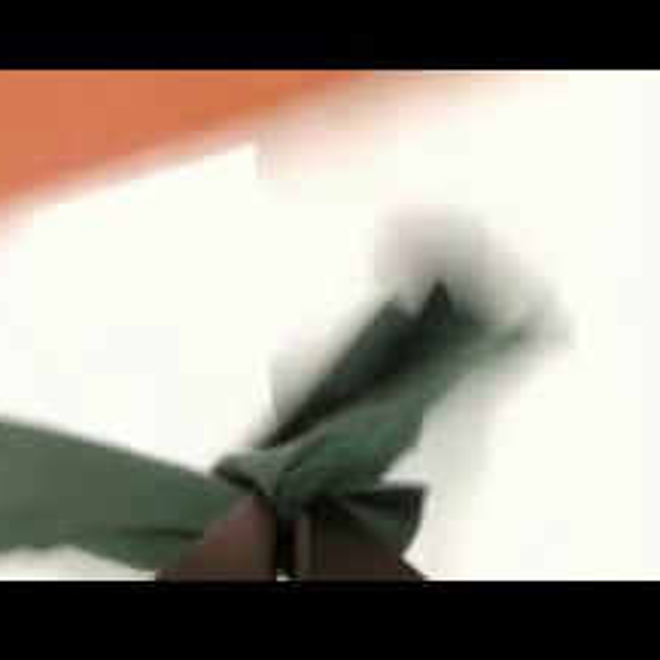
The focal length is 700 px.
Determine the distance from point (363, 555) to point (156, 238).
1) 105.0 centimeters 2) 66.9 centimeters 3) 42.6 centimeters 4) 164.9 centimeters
3) 42.6 centimeters

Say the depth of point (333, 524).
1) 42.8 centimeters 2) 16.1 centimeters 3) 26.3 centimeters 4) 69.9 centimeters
2) 16.1 centimeters

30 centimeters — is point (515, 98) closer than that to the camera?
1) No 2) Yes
1) No

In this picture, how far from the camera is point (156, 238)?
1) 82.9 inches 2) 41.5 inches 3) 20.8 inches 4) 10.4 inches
3) 20.8 inches

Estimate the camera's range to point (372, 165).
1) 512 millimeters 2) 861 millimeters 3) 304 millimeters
1) 512 millimeters

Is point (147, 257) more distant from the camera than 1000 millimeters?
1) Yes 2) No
2) No

